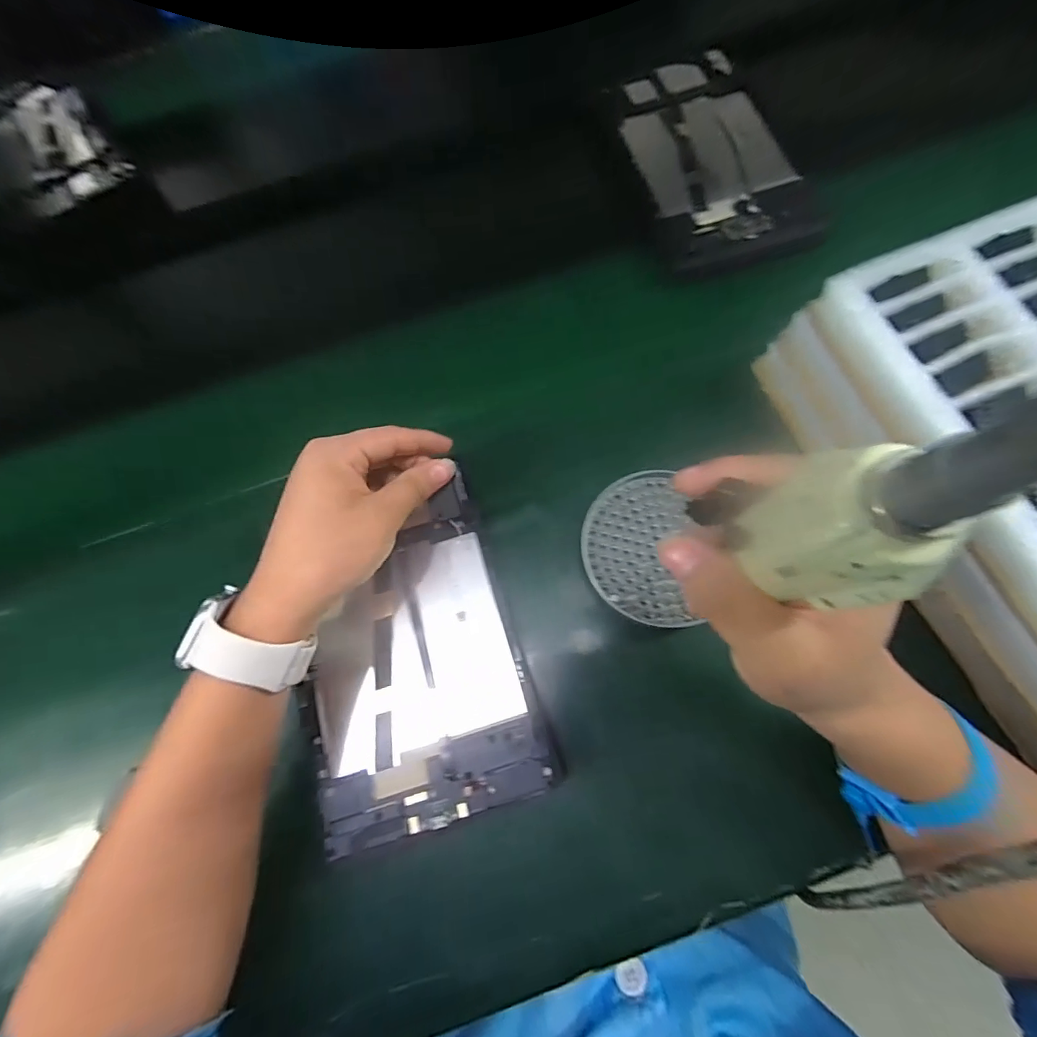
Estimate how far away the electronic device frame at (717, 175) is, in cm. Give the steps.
Opposite edges: (678, 62), (753, 261)
Physical size: about 19.8 cm
Apparent size = sqrt((753 - 678)^2 + (261 - 62)^2) = 213 px
Focal length: about 470 px
Distance = focal length * physical size / apparent size = 470 * 19.8 / 213 = 43.7 cm
